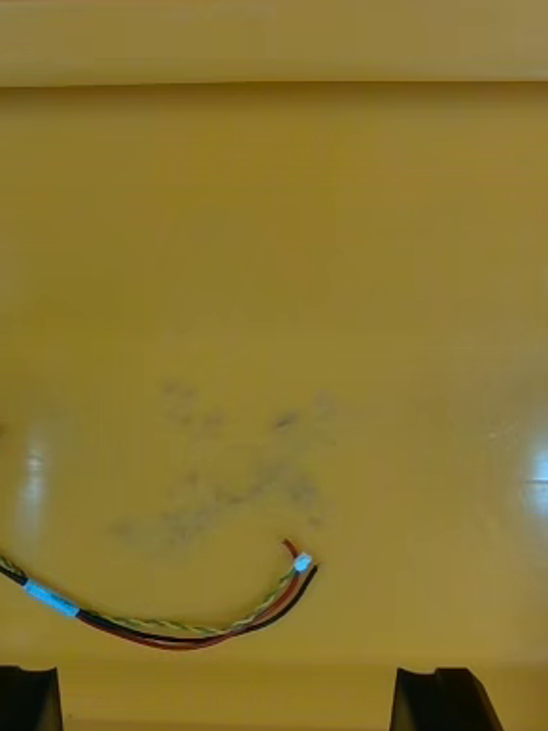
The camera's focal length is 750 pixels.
Depth check: is the point at [271, 67] in front of the point at [367, 722] from the camera's point of view?
=> yes
What distance separates the point at [380, 675] from the camera?
=> 30.2 cm
What's the depth to the point at [545, 620]?
=> 28.8 cm
Which of the two, the point at [57, 384] or the point at [101, 36], is further from the camera?
=> the point at [57, 384]
How far back from the lens is the point at [416, 244]?
=> 21.3 cm
How far are the point at [545, 620] and the point at [380, 675] from each other?
=> 6.6 cm
How far is the point at [416, 244] to the point at [367, 722]?
=> 20.9 cm
